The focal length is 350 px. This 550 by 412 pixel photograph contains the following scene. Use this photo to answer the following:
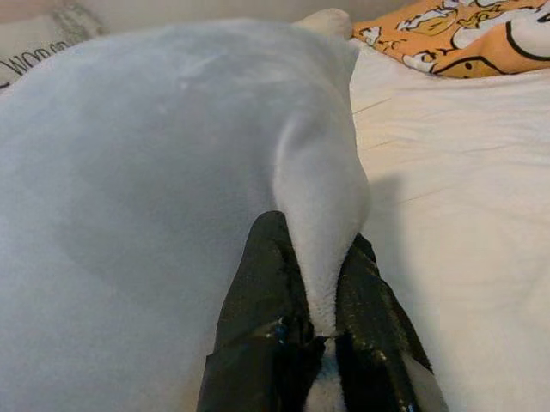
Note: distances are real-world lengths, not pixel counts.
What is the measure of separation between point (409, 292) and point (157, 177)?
237 millimetres

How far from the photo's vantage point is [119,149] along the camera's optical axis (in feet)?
0.366

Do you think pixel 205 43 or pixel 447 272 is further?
pixel 447 272

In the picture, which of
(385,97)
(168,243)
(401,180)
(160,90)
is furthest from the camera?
(385,97)

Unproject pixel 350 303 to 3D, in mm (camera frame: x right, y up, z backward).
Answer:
(14, -18, -63)

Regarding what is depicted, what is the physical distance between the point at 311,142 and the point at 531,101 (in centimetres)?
44.2

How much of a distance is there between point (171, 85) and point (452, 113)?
1.458 ft

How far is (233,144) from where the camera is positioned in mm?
114

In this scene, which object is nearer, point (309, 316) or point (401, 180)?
point (309, 316)

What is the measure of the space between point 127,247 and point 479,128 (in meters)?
0.443

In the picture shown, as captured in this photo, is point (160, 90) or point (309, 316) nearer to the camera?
point (309, 316)

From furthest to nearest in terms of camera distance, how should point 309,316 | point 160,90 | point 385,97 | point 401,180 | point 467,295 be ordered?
point 385,97 → point 401,180 → point 467,295 → point 160,90 → point 309,316

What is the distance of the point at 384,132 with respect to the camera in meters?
0.502

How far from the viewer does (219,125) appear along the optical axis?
0.119 m

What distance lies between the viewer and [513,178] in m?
0.330

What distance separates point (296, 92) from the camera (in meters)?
0.127

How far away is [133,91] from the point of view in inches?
5.03

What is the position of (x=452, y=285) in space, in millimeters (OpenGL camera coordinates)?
(139, -63, -268)

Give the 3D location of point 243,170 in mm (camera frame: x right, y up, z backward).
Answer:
(-9, 10, -109)

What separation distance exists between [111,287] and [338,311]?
0.056 metres

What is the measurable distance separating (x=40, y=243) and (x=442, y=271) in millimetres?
278

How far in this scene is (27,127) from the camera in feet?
0.391

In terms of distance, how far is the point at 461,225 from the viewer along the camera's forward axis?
1.018 ft
